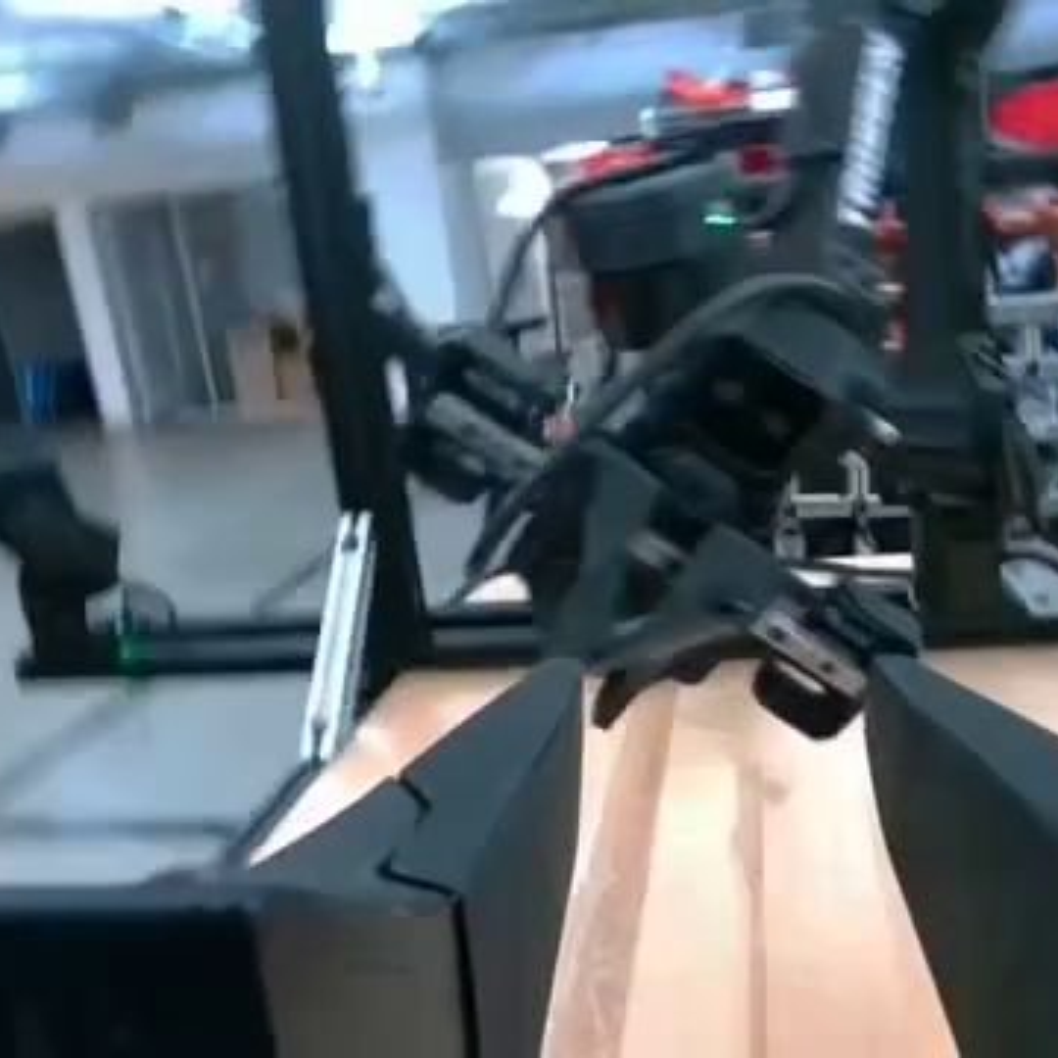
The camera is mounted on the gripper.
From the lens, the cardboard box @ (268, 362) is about 515.4 cm away.
